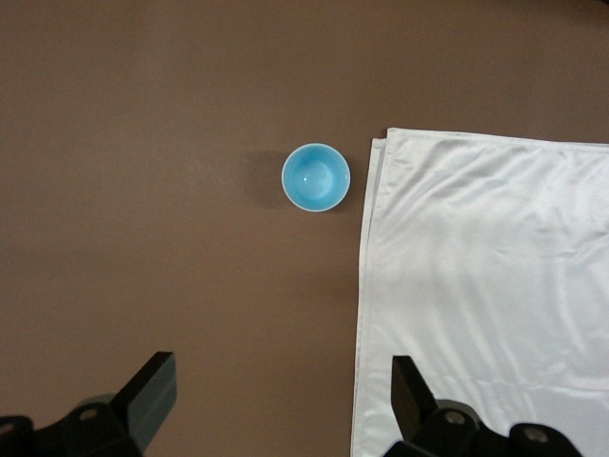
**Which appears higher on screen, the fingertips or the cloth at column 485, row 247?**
the cloth at column 485, row 247

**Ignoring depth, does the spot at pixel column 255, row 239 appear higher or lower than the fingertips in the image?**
higher

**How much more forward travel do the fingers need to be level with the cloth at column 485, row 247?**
349 mm

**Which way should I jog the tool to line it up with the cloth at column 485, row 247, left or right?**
right

